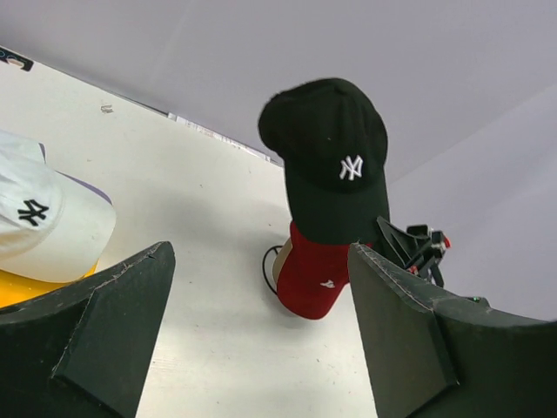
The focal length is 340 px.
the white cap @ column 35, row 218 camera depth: 47 cm.
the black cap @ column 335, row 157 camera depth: 45 cm.
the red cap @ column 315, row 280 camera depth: 71 cm.
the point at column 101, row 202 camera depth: 56 cm.
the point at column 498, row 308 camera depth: 80 cm.
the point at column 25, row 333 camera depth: 6 cm.
